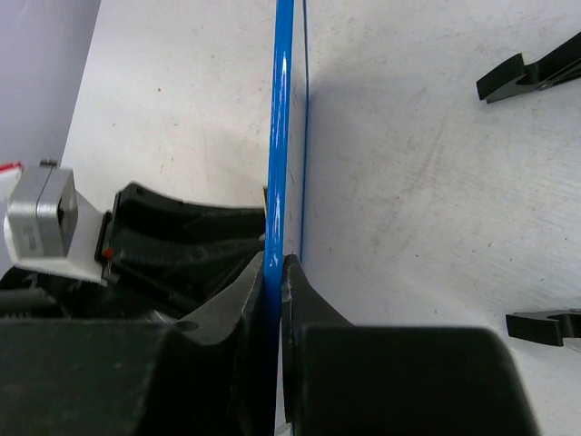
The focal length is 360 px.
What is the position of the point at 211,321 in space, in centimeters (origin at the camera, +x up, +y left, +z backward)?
(-2.2, 1.8, -7.8)

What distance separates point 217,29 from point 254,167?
0.181 m

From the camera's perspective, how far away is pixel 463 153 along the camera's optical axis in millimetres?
244

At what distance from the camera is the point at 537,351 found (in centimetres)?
21.2

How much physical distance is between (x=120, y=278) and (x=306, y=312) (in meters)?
0.182

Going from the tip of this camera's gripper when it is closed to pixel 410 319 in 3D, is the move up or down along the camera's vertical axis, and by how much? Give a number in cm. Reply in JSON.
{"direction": "down", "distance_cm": 5.4}

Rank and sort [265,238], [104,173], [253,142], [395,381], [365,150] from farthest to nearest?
[104,173] → [253,142] → [365,150] → [265,238] → [395,381]

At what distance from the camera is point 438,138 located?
0.255 m

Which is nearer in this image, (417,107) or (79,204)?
(79,204)

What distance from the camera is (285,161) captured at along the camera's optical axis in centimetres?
11.1

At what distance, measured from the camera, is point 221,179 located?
15.34 inches

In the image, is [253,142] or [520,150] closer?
[520,150]

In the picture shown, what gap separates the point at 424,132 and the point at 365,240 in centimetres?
9.3

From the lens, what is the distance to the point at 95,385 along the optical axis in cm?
3.1

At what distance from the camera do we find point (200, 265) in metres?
0.240

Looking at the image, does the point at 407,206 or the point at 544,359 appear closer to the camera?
the point at 544,359

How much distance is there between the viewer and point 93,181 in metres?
0.574

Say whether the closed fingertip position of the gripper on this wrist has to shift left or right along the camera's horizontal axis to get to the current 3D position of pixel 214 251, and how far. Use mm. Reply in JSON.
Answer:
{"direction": "left", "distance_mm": 47}

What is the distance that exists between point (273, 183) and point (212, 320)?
4.8 cm

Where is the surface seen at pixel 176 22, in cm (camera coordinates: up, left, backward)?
(26.1, 14.9, -45.8)

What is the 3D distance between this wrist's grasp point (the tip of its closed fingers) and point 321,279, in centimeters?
16.3

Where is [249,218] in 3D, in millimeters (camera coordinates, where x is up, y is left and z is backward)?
(4, 33, -284)

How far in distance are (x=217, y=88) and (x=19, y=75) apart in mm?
432

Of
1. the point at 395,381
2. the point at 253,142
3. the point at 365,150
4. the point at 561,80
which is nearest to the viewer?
the point at 395,381

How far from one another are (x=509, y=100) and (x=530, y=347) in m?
0.156

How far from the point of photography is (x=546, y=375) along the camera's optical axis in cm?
20.8

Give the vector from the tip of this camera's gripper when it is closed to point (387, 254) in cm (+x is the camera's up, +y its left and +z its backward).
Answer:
(-0.8, -8.0, -12.3)
